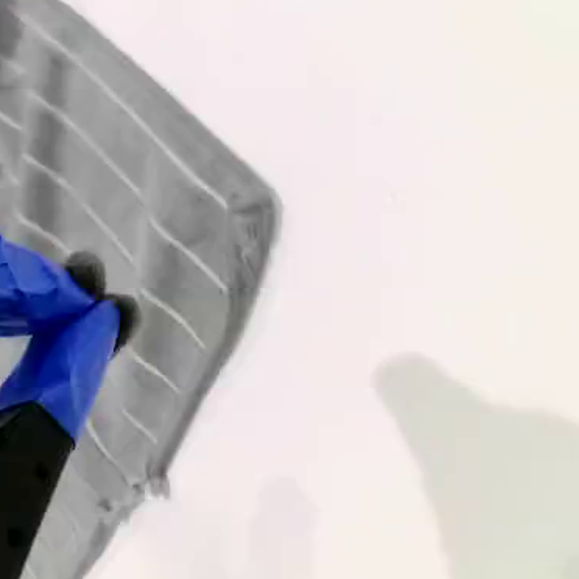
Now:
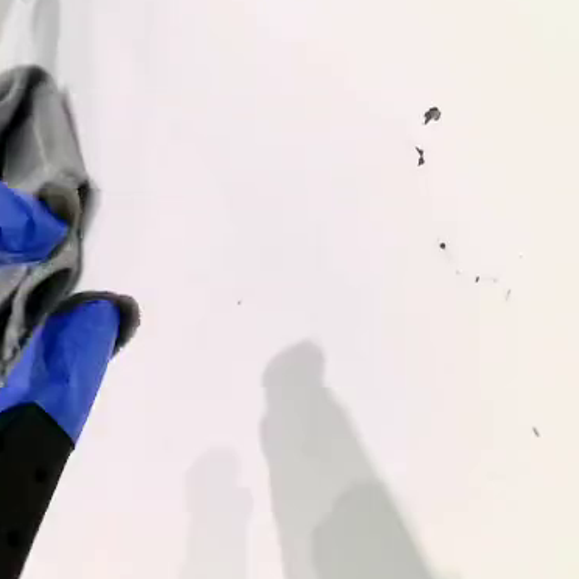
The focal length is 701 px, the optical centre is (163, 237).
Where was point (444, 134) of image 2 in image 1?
out of view
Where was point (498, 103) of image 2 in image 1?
out of view
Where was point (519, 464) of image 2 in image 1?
out of view
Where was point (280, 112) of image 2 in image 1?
[410, 8]
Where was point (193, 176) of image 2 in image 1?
[291, 67]
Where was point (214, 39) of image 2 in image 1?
out of view
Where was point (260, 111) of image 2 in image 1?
[378, 3]
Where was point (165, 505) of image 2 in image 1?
[351, 368]
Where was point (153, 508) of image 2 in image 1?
[334, 371]
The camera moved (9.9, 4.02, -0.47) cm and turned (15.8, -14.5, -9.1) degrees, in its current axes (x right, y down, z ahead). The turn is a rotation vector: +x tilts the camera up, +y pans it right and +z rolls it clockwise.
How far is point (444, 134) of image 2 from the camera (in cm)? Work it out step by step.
Match in image 1: out of view, so can't triangulate
Estimated depth ≈ 14.3 cm
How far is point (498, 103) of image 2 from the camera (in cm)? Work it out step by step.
Match in image 1: out of view, so can't triangulate
Estimated depth ≈ 13.3 cm
